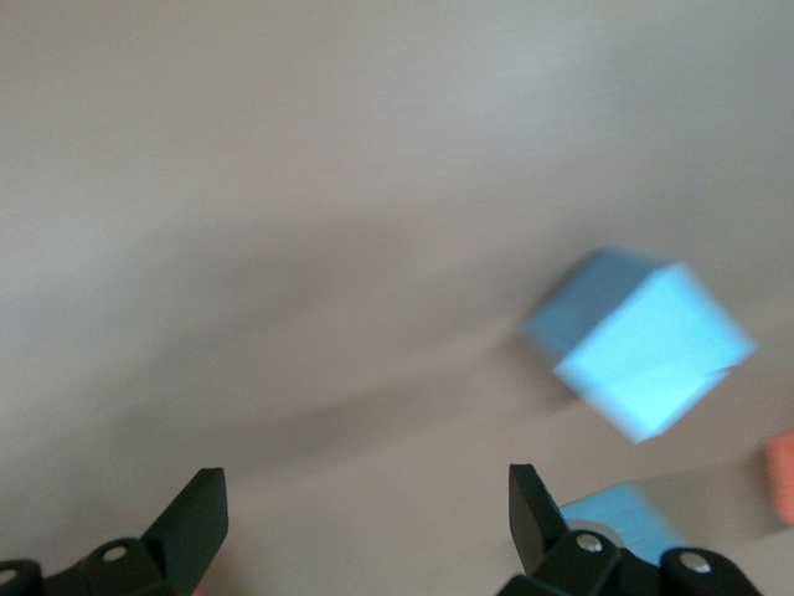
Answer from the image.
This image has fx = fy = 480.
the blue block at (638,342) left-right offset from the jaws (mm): 116 to the right
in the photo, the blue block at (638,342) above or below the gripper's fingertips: above
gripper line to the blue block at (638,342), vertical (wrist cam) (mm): 36 up
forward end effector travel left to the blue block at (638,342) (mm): 49
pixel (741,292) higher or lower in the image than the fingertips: higher
